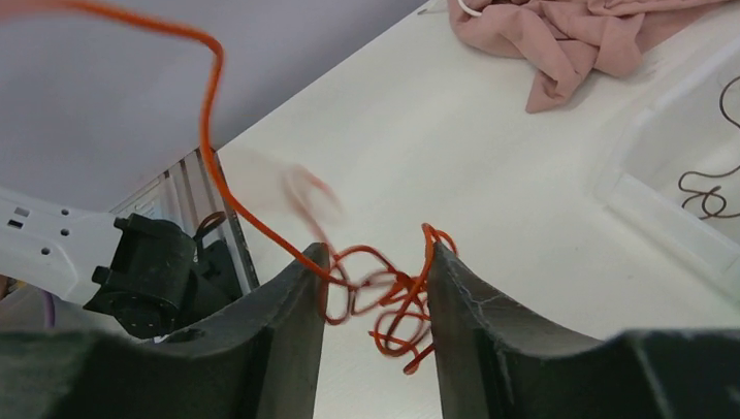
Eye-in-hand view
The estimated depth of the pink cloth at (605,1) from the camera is 439 mm.
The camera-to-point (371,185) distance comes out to 495 mm.
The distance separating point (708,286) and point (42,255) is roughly 473 mm.
